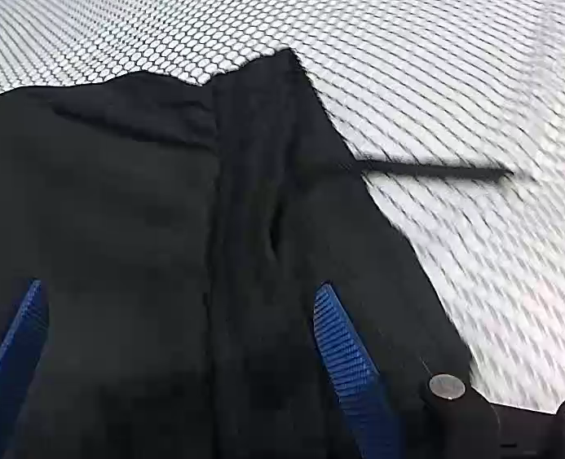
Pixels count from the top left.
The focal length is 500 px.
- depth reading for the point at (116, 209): 253 millimeters.
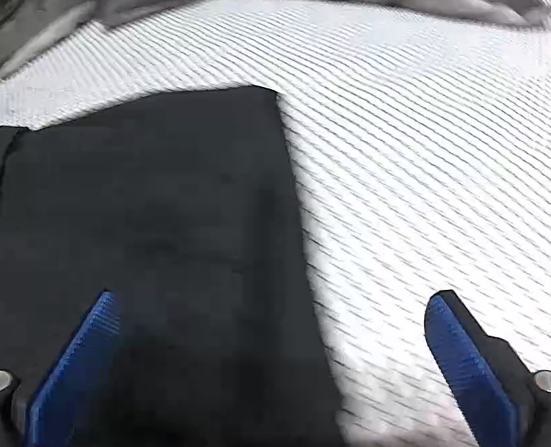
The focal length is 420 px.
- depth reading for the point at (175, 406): 140 millimeters.
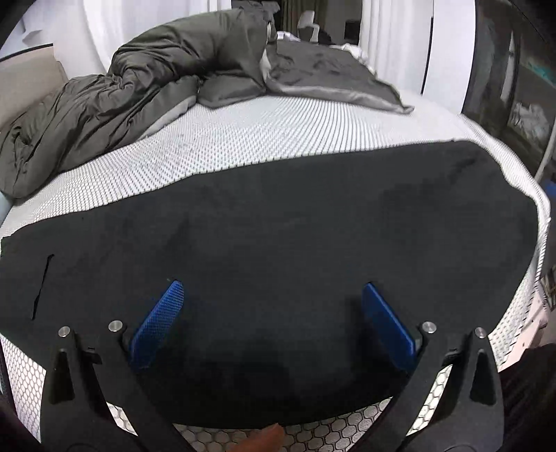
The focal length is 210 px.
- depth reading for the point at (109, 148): 450 millimeters.
